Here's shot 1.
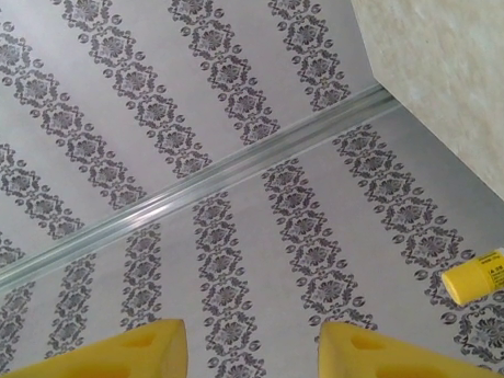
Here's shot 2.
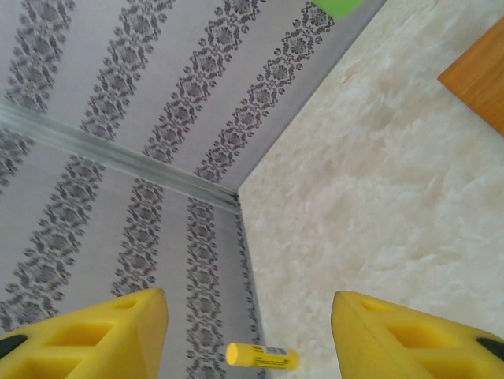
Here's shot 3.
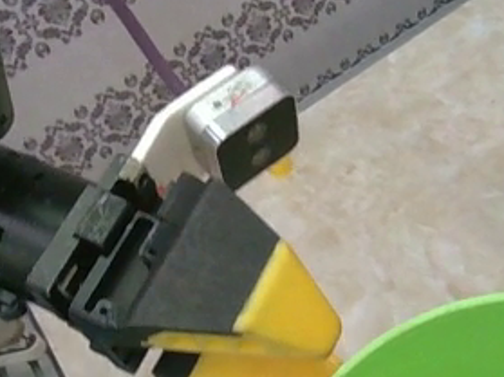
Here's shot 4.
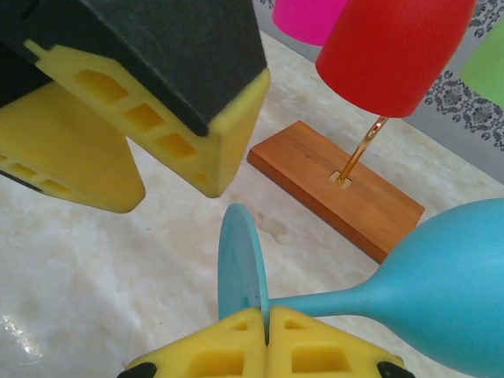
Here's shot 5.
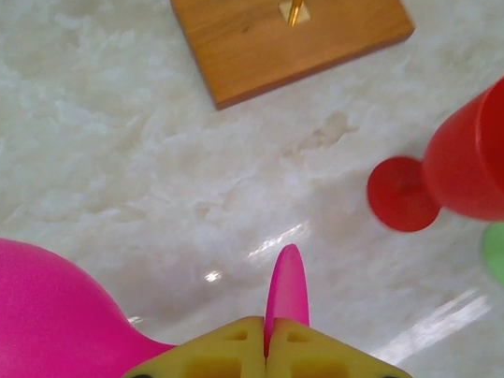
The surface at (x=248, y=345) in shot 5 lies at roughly 74 millimetres from the camera.
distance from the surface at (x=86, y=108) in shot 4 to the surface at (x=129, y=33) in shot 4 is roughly 81 millimetres
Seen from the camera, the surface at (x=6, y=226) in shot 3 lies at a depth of 275 millimetres.
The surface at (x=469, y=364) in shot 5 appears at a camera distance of 318 millimetres.
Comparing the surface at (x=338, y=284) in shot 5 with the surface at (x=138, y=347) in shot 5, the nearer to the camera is the surface at (x=138, y=347) in shot 5.
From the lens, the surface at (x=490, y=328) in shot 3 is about 117 millimetres away.
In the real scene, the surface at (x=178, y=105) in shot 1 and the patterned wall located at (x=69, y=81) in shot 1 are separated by 169 millimetres, point to point.
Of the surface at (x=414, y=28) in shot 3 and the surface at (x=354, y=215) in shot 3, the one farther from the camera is the surface at (x=414, y=28) in shot 3.
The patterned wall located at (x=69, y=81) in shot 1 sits 647 millimetres from the camera.
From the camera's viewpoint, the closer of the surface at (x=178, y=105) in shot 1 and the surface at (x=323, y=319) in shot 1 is the surface at (x=323, y=319) in shot 1.
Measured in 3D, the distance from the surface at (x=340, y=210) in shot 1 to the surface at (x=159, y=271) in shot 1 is 299 millimetres.
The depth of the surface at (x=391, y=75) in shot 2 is 460 millimetres.
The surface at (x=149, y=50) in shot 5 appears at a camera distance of 364 millimetres.
